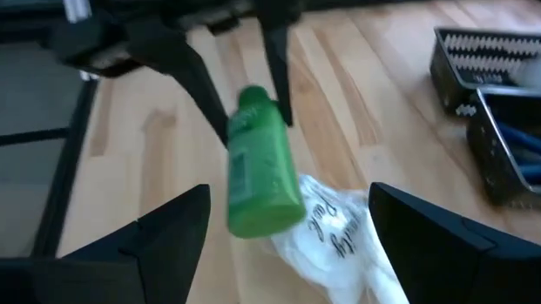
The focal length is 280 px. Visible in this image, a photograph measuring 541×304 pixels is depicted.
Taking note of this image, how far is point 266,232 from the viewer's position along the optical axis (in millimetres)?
135

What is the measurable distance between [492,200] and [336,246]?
16.4 centimetres

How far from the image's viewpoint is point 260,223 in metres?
0.128

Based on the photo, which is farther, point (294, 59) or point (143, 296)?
point (294, 59)

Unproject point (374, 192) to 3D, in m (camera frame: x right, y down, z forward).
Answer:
(0.038, 0.015, 0.104)

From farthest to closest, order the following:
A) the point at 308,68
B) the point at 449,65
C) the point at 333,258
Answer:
1. the point at 308,68
2. the point at 449,65
3. the point at 333,258

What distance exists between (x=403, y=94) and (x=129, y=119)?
1.063 feet

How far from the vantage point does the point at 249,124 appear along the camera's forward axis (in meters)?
0.153

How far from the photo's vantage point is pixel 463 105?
299 millimetres

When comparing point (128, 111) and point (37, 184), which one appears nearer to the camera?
point (37, 184)

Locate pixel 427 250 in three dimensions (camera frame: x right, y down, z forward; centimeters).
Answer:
(4.2, 2.6, 7.5)

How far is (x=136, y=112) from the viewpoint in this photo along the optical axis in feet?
1.057

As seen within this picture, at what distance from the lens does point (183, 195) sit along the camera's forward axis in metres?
0.094

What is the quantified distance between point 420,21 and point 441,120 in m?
0.226

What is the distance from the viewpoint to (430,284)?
0.244 ft

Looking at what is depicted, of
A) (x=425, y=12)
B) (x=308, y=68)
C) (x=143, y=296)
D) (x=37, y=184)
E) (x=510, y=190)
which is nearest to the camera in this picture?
(x=143, y=296)

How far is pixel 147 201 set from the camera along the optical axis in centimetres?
25.5

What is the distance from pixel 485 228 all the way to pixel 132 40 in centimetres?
16.6

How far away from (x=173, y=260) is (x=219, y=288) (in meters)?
0.158

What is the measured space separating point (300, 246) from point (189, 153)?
0.150 metres

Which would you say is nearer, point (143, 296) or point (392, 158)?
point (143, 296)

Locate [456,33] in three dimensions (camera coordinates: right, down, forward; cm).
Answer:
(22.4, -14.3, 33.9)

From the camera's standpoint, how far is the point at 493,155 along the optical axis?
0.814 ft
